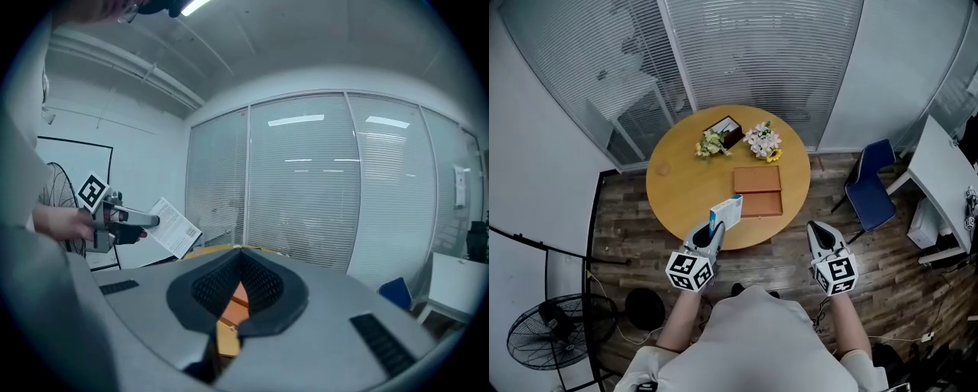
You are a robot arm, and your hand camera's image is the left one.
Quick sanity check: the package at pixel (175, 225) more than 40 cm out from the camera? no
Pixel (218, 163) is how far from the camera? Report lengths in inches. 57.2 in
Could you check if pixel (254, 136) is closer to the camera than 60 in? yes
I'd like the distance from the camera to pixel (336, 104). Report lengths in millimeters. 806 mm
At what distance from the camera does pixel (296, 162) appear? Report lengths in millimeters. 1021 mm
